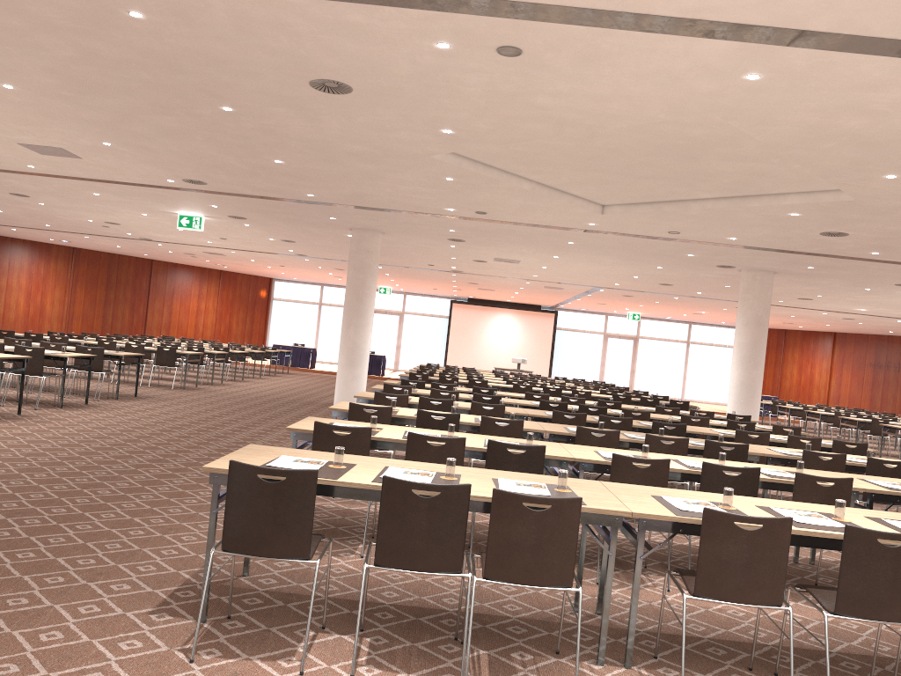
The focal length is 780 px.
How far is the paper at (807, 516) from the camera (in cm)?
445.7
